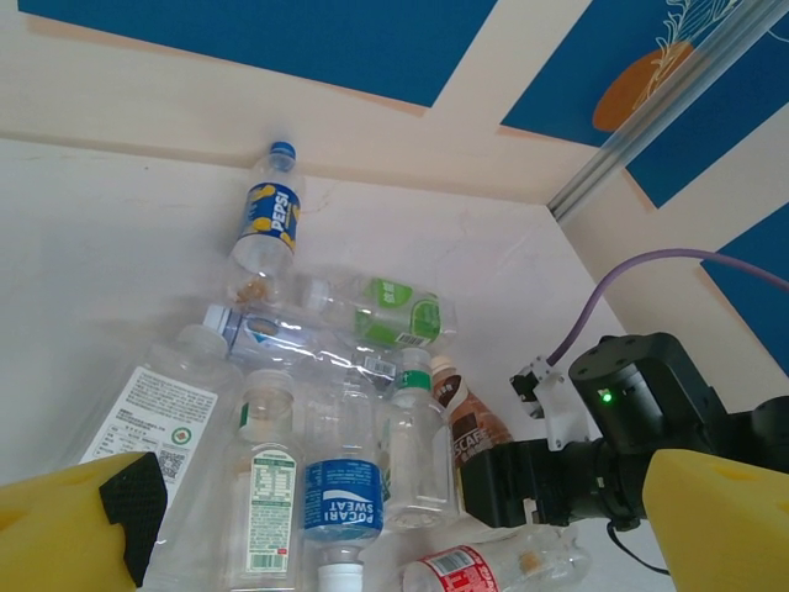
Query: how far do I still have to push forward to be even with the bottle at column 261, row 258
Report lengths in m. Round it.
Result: 0.34 meters.
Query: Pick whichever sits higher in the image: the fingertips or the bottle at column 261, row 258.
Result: The bottle at column 261, row 258.
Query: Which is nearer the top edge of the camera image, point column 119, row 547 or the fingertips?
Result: The fingertips.
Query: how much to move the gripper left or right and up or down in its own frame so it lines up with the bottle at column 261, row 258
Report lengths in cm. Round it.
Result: 13 centimeters to the left and 9 centimeters down.
